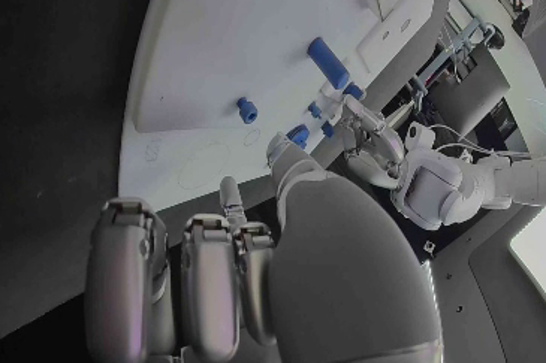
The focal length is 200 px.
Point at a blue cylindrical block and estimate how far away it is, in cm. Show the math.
Pixel: (334, 70)
Edges: (311, 42), (345, 84)
Apparent span = √((345 − 311)² + (84 − 42)²) = 54 px
Actual span ≈ 3.9 cm
Depth = focal length × actual span / apparent span = 200 × 3.9 / 54 = 14.4 cm
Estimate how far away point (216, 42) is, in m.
0.092
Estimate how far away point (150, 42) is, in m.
0.073
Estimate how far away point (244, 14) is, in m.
0.089
